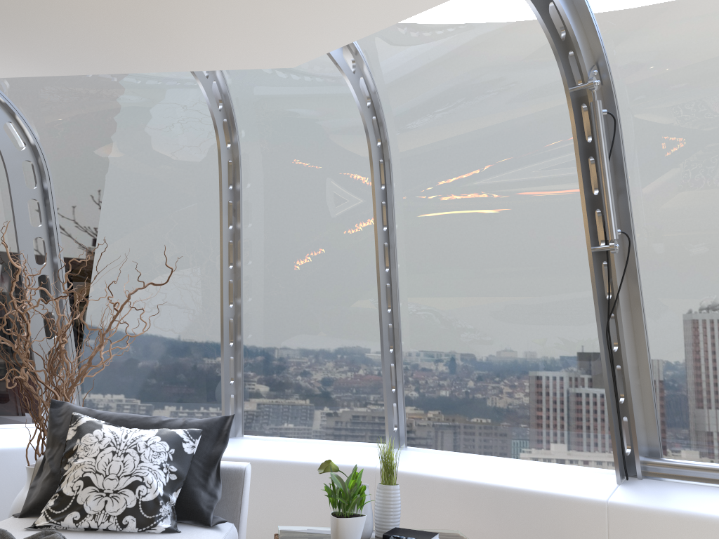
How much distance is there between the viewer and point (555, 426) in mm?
3934

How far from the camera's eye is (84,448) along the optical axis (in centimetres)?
294

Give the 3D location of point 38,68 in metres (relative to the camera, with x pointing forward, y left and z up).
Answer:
(3.67, 1.90, 1.19)

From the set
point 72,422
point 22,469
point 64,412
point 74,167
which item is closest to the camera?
point 72,422

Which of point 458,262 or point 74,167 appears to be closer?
point 458,262

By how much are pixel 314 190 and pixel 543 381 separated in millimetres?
2110

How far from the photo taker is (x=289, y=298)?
15.6 ft

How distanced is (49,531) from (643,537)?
2.72 meters

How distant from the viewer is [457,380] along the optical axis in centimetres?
436

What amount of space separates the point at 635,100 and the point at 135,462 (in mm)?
3196

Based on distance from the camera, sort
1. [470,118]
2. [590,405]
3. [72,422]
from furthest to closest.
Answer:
1. [470,118]
2. [590,405]
3. [72,422]

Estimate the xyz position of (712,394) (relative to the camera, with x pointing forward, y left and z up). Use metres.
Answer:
(3.35, -1.90, -0.67)

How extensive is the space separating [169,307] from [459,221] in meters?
2.37

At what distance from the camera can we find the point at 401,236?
4538 mm

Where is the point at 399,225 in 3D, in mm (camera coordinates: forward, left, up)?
(4538, -294, 320)

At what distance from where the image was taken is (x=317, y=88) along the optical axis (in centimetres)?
429

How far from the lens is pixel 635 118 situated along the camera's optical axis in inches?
136

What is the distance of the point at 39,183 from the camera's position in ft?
16.2

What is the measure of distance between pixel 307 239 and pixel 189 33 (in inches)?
72.7

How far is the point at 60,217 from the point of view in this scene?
498cm

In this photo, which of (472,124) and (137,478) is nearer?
(137,478)

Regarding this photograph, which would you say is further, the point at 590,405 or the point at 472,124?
the point at 472,124

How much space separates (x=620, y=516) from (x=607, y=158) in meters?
1.85
